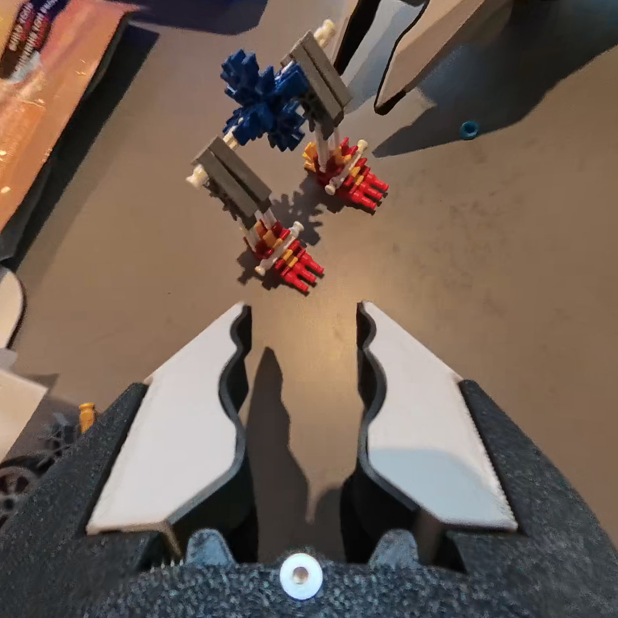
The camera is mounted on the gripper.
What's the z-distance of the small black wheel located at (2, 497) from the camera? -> about 17.9 cm
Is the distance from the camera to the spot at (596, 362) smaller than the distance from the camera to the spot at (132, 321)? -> yep
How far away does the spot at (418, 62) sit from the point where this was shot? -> about 17.7 cm
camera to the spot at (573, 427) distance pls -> about 16.6 cm
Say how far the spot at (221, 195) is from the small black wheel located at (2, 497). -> about 19.1 cm
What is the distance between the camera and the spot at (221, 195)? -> about 15.2 cm
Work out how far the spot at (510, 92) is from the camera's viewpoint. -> about 22.2 cm
